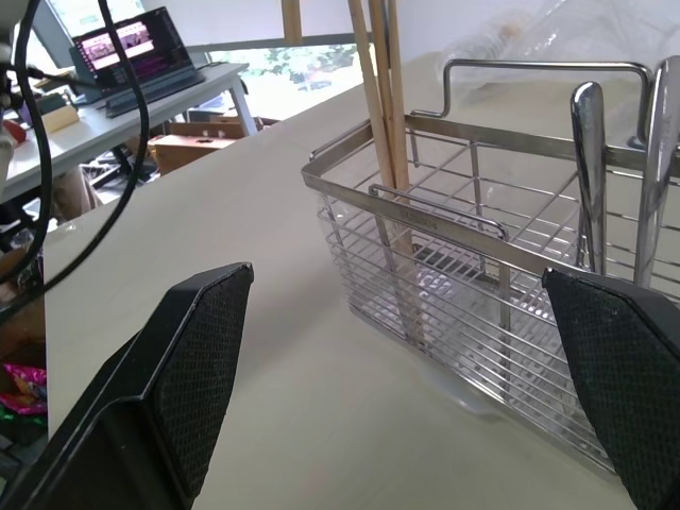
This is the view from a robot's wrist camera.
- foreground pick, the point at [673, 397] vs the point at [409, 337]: The point at [673, 397]
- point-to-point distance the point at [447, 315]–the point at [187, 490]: 0.176 metres
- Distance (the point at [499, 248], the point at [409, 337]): 0.150 metres
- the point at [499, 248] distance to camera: 0.160 metres
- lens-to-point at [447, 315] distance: 0.220 metres
